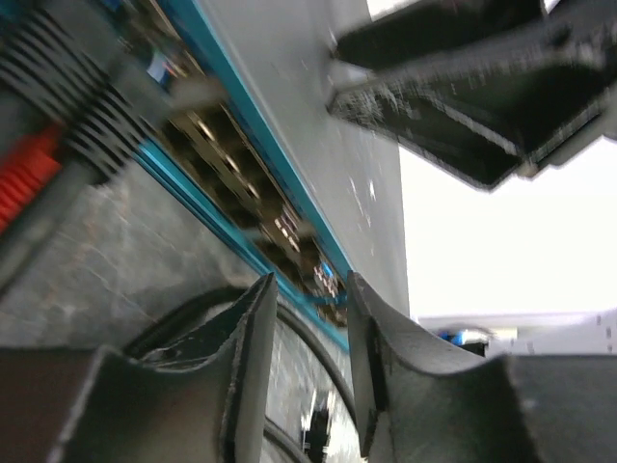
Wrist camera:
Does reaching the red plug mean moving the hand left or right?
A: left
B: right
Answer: A
